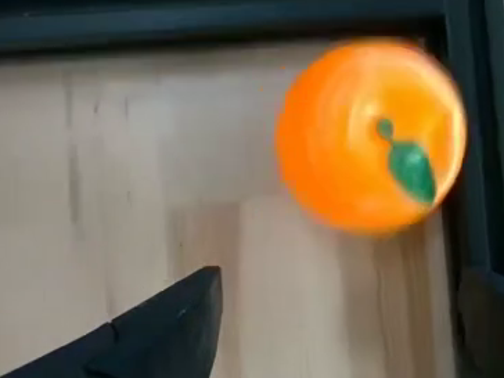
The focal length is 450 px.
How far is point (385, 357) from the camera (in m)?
0.15
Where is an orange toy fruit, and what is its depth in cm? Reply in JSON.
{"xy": [369, 132], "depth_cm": 10.7}
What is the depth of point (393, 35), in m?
0.15
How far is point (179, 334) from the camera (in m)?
0.08
